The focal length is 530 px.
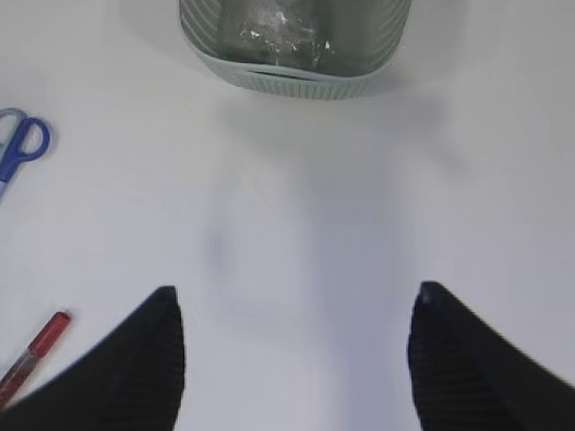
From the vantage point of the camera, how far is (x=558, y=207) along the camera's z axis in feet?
1.355

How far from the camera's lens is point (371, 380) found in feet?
1.332

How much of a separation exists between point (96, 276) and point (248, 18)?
0.229 m

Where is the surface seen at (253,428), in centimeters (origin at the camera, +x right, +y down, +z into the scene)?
(-2.5, 15.6, 40.5)

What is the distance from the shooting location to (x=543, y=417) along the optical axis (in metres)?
0.071

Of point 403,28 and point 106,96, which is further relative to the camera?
point 106,96

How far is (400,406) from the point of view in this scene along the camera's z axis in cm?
40.4

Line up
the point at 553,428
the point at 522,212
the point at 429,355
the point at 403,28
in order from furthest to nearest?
1. the point at 522,212
2. the point at 403,28
3. the point at 429,355
4. the point at 553,428

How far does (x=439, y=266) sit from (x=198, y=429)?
0.710 ft

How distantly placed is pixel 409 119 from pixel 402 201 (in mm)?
66

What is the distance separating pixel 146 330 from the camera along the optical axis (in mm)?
96

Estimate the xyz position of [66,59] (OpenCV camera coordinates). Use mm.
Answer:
(-179, -127, 435)

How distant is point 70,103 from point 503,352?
417 mm

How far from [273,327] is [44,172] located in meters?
0.216

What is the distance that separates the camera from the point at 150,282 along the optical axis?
1.368ft

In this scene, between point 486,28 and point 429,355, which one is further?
point 486,28

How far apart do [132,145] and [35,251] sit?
0.358ft

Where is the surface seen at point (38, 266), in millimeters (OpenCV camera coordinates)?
(-190, 39, 420)

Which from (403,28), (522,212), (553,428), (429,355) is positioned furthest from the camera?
(522,212)

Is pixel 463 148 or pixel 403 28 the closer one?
pixel 403 28

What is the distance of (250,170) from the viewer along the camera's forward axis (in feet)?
1.386

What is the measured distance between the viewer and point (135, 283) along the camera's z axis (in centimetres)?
41.7

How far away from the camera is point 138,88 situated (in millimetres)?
431
